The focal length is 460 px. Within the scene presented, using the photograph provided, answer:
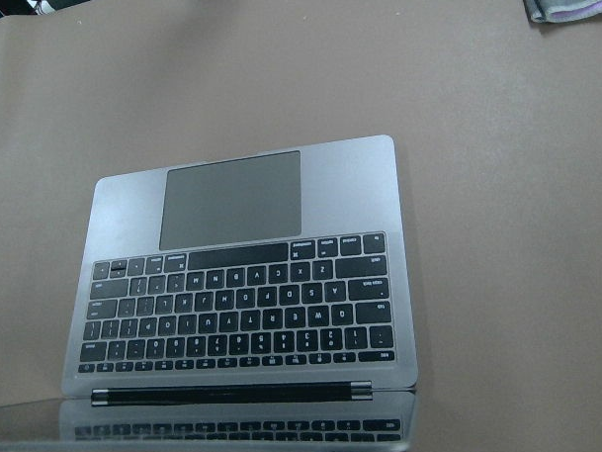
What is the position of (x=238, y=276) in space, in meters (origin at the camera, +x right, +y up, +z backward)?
(-0.054, -0.043, -0.392)

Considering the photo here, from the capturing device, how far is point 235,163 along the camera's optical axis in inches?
17.22

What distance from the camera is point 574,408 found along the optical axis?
30.4 cm

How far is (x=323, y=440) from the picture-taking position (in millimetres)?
220

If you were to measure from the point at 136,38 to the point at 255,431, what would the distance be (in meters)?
0.49

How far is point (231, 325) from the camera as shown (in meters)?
0.38

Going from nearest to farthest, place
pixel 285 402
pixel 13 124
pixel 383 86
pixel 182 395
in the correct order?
pixel 285 402
pixel 182 395
pixel 383 86
pixel 13 124

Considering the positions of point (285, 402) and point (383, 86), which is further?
point (383, 86)

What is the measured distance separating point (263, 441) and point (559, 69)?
1.254ft

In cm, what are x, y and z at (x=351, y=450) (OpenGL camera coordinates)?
(2.3, -10.3, -21.0)

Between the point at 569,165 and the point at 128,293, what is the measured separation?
1.280ft

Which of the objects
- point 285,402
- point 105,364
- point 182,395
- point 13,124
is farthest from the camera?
point 13,124

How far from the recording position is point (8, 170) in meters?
0.53

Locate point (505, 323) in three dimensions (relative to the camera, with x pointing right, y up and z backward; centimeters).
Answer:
(14.9, -7.1, -33.4)

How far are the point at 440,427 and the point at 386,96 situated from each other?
287mm

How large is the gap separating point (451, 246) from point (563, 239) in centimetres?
8.1

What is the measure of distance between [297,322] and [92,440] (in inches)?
6.42

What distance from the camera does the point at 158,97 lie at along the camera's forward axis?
0.51 meters

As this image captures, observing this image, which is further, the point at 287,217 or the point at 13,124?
the point at 13,124

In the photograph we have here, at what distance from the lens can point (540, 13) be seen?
411 mm

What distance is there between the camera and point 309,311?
0.36 m

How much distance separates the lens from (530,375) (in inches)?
12.52

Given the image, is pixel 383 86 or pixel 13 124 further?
pixel 13 124
